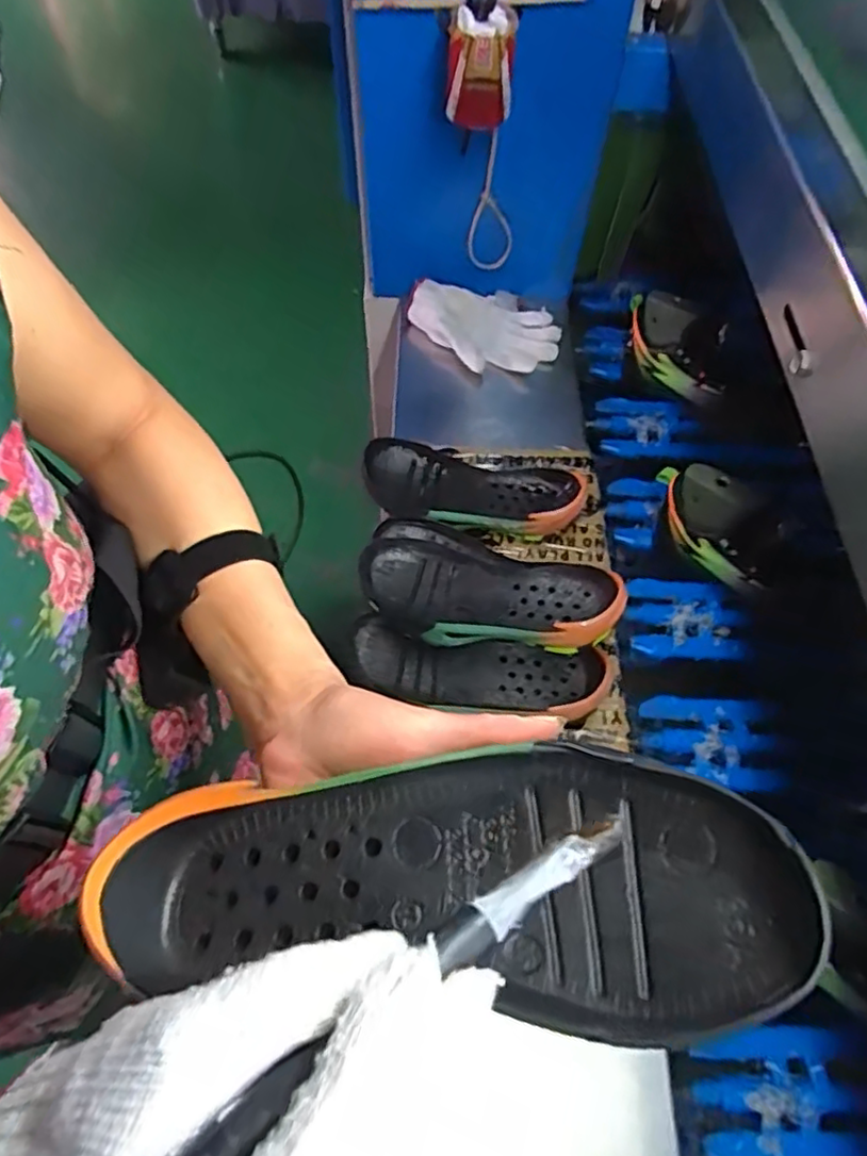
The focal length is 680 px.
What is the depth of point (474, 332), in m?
0.876
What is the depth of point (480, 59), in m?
0.663
